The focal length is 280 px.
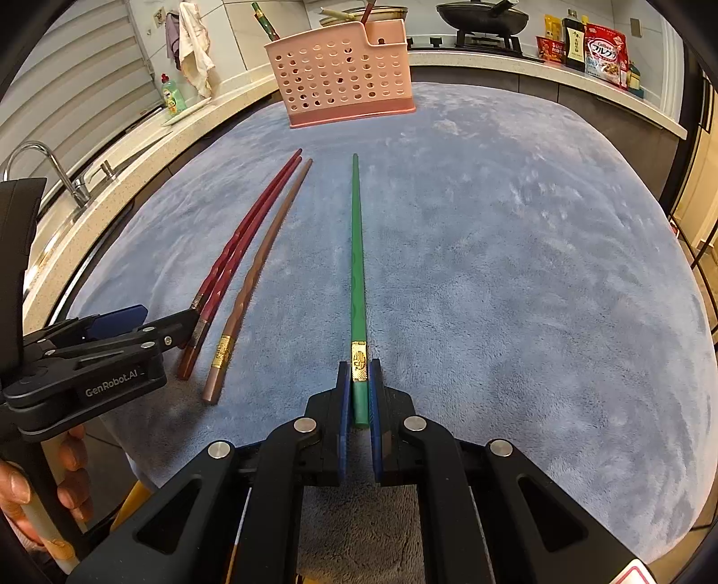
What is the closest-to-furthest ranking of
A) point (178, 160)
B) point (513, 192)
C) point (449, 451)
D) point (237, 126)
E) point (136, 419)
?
1. point (449, 451)
2. point (136, 419)
3. point (513, 192)
4. point (178, 160)
5. point (237, 126)

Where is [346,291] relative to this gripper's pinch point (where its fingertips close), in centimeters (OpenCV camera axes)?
(-0.9, -4.2, 2.6)

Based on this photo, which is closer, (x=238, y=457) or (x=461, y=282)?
(x=238, y=457)

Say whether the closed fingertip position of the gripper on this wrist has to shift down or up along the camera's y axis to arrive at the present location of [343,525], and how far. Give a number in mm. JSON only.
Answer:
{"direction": "down", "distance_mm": 55}

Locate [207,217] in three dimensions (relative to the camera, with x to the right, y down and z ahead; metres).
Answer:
(-0.152, -0.084, 0.237)

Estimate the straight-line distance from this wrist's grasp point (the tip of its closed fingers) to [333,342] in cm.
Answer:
2.4

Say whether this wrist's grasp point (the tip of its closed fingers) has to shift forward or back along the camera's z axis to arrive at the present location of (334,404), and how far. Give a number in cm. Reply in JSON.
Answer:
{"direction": "back", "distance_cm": 4.2}

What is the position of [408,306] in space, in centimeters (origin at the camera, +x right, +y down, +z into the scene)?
(2.5, 0.2, 14.3)

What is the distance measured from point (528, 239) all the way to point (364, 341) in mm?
124

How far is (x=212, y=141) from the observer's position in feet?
1.56

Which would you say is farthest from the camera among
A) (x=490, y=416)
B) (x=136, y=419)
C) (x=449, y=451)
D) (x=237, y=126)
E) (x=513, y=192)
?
(x=237, y=126)

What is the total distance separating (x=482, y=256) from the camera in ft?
0.50

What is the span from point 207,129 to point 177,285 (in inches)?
19.04

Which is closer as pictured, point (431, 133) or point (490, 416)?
point (490, 416)

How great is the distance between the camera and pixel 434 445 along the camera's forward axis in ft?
0.21

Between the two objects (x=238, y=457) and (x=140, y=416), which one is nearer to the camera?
(x=238, y=457)

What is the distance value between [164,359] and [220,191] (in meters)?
0.20

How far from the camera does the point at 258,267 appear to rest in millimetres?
176

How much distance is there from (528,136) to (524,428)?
315 mm

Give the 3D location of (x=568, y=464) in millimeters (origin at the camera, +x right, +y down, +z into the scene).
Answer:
(91, 71, 81)

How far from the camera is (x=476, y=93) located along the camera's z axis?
1.196 feet

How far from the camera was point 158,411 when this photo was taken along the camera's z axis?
0.420 ft

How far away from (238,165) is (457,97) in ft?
1.18

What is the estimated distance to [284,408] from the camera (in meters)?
0.12

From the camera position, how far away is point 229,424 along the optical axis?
0.394ft

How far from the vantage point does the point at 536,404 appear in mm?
101
